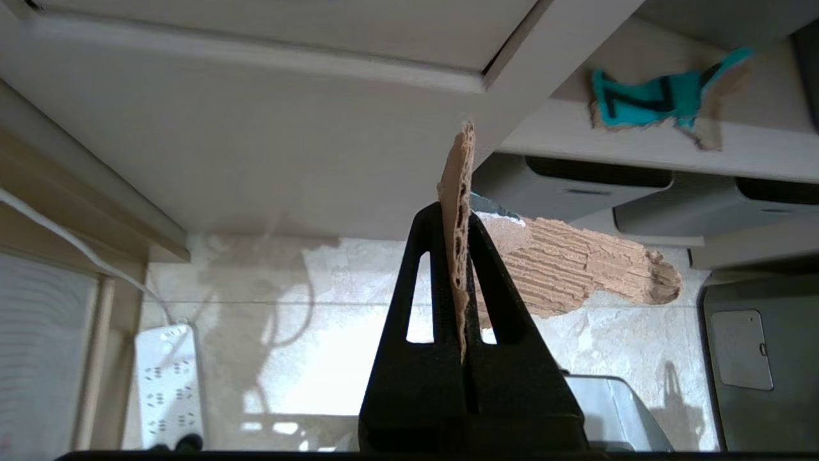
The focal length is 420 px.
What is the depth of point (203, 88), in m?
0.306
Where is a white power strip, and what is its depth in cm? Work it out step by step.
Position in the image: (166, 344)
Edge pixels: (138, 390), (198, 385)
Size in the image = √((198 − 138)² + (390 − 385)²) = 60 px
True size ≈ 9.9 cm
Depth = focal length × true size / size in the image = 420 × 9.9 / 60 = 69.3 cm
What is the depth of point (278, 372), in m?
0.793
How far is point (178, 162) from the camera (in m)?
0.446
